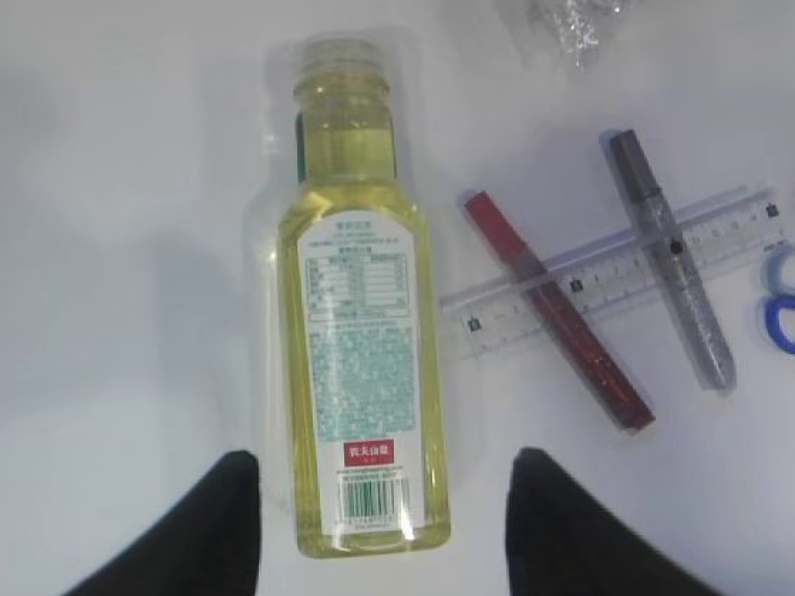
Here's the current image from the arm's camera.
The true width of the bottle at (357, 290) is 58 millimetres.
